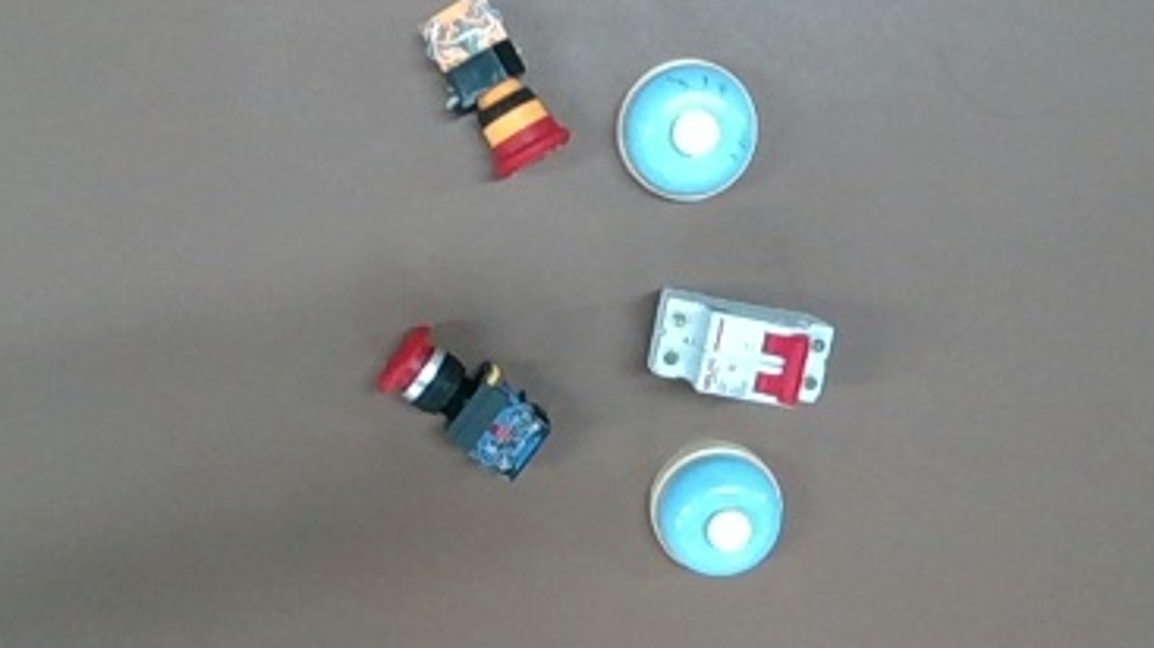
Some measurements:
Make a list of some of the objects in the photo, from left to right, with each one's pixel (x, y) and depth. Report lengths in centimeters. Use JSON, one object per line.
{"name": "small toy figure", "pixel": [488, 419], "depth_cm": 56.2}
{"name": "blue round cap", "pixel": [687, 130], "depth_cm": 53.0}
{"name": "blue round cap", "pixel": [715, 508], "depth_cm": 56.6}
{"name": "small toy figure", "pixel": [727, 350], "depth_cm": 52.5}

